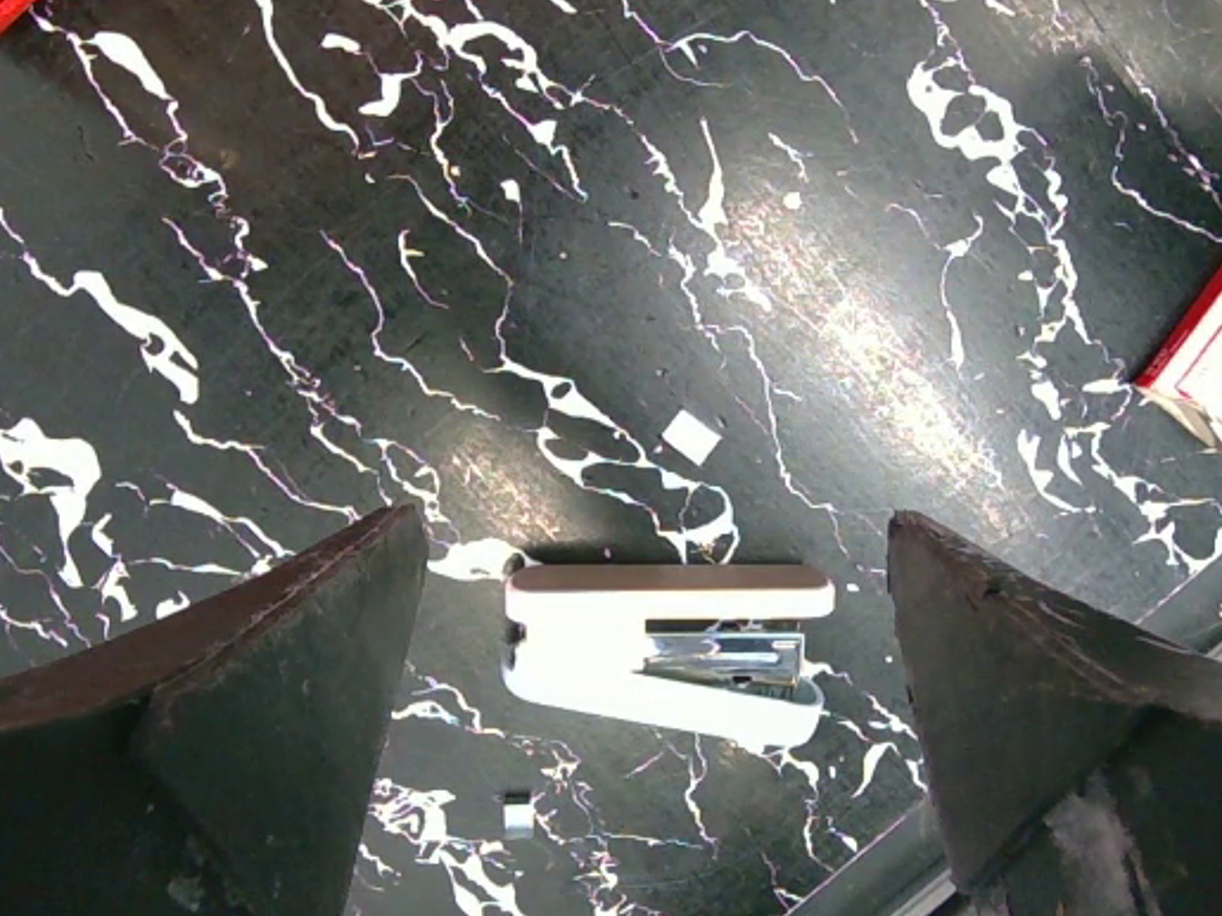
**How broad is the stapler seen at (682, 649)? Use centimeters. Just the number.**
5.0

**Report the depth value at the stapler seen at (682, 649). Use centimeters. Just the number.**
29.5

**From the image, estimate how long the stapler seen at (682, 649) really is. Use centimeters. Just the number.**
9.6

